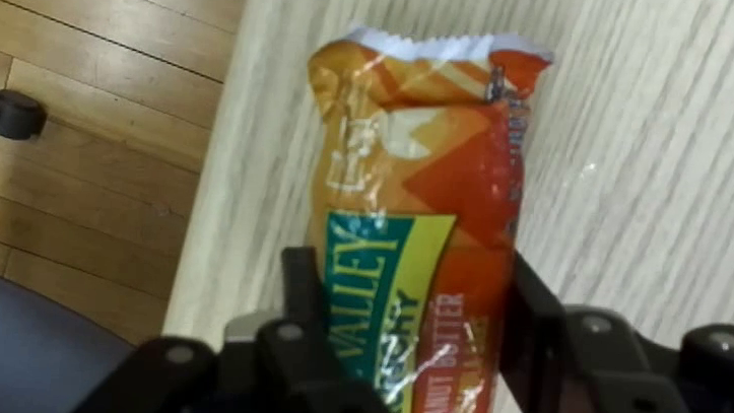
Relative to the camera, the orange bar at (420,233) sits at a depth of 5.7 inches.
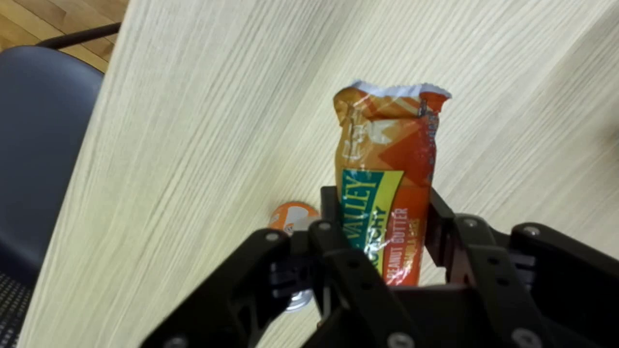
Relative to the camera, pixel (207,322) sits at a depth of 3.2 inches.
